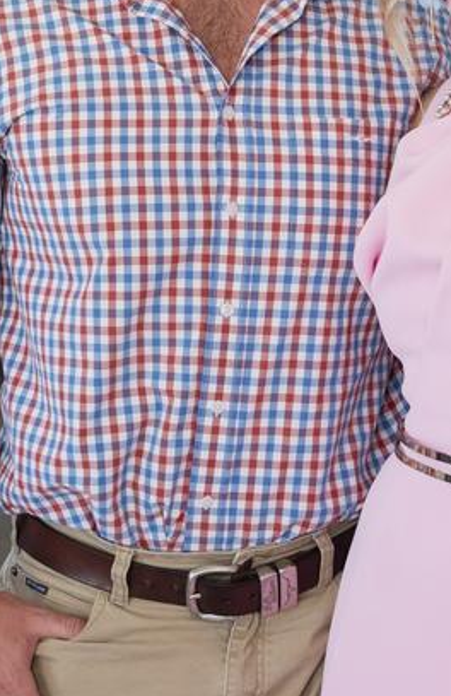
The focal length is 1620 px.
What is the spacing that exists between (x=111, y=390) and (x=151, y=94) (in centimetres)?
28

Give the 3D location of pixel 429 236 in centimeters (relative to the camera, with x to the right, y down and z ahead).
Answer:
(17, -9, 135)

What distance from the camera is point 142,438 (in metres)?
1.57

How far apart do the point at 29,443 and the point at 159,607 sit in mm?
206

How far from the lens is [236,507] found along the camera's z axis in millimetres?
1588

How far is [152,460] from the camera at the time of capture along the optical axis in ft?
5.13

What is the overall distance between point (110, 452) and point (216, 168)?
29cm

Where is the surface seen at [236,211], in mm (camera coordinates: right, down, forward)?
(11, -131, 1560)

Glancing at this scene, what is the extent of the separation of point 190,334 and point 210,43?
29cm

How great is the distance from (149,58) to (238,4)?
0.38 ft

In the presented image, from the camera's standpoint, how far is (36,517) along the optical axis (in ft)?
5.43

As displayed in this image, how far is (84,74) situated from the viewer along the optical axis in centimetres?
154

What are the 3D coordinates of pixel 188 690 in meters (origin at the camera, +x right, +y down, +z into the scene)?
(-0.04, 0.34, 1.59)

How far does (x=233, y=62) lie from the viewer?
5.24ft

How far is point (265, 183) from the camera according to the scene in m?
1.57

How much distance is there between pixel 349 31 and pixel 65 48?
290 mm

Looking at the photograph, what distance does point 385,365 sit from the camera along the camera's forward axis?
1.70 meters

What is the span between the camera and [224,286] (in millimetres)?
1565
